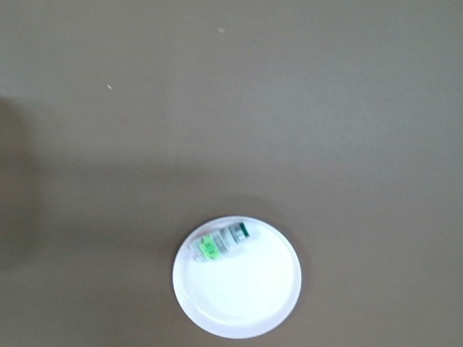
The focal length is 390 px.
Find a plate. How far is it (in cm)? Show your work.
Position in the image: (241, 294)
Edge pixels: (173, 277), (300, 277)
Size in pixels = 300 - 173 = 127 px
True size ≈ 18.4 cm
Depth = focal length · true size / size in pixels = 390 · 18.4 / 127 = 56.5 cm
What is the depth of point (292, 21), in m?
0.503
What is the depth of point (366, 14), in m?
0.497
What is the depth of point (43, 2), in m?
0.511
